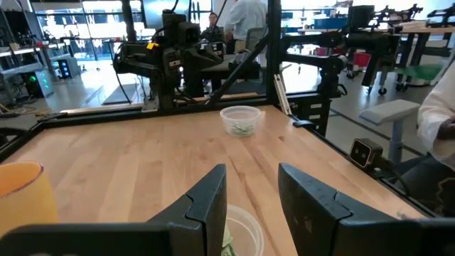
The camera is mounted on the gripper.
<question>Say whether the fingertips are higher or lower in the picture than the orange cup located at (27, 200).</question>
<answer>The fingertips are higher in the picture.</answer>
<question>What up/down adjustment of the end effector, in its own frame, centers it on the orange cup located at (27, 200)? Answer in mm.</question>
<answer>The TCP, moving up or down in the gripper frame to center on the orange cup located at (27, 200), needs to go 106 millimetres down.</answer>
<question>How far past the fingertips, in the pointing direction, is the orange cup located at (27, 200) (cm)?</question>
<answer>About 11.7 centimetres, forward only.</answer>
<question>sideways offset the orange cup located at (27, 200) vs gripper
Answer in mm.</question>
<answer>Roughly 239 millimetres left for the orange cup located at (27, 200).</answer>
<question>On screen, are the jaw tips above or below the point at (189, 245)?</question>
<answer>The jaw tips appear above the point at (189, 245) in the picture.</answer>
